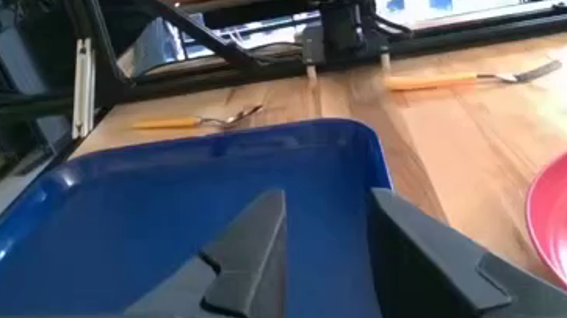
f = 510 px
### What's the range from the camera to the surface at x=533, y=287, in cm? Roughly is fine. Just the number.
7

### how far behind the surface at x=506, y=279, depth-wise, is the surface at x=74, y=199, in cm? Roughly is fine. Just the number.
47

### Could you work out the distance between the surface at x=506, y=279 and the surface at x=229, y=88, in cm? Roughly is fine. Just the number.
73

### Less than 30 centimetres between the lens and the surface at x=229, y=88?
no

### I want to know how far the surface at x=27, y=190 is from the camera. Answer in cm. Roughly is fine. Just the number.
53

### I'm trying to figure out if the surface at x=417, y=251 or the surface at x=476, y=187 is closer to the camera. Which?
surface at x=417, y=251

